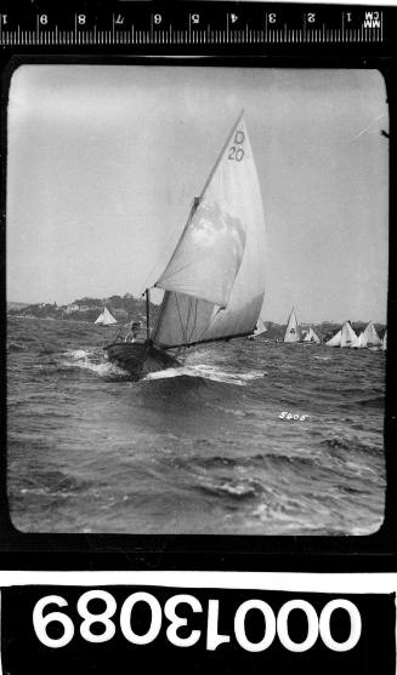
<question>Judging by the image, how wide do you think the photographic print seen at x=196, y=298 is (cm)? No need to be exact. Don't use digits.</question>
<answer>ten centimetres</answer>
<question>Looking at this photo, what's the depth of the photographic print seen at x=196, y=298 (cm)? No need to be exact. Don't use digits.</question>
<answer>twenty-four centimetres</answer>
